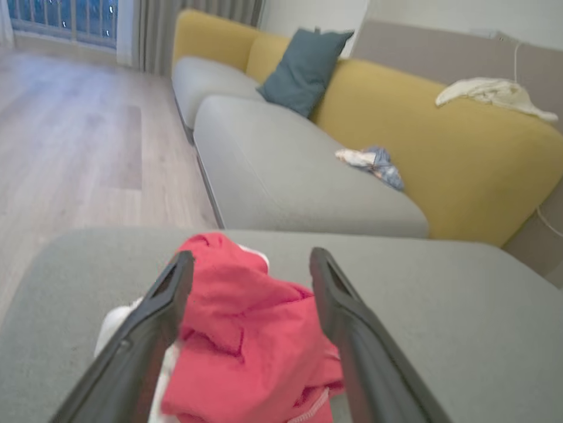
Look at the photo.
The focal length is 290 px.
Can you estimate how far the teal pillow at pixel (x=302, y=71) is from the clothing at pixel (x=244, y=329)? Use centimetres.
154.5
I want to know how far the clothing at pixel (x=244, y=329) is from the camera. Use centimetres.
24.0
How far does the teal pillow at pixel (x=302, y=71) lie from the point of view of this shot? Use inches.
60.6
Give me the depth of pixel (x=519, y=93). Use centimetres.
99.8
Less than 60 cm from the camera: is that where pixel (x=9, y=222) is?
no
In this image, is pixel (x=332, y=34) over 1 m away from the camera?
yes
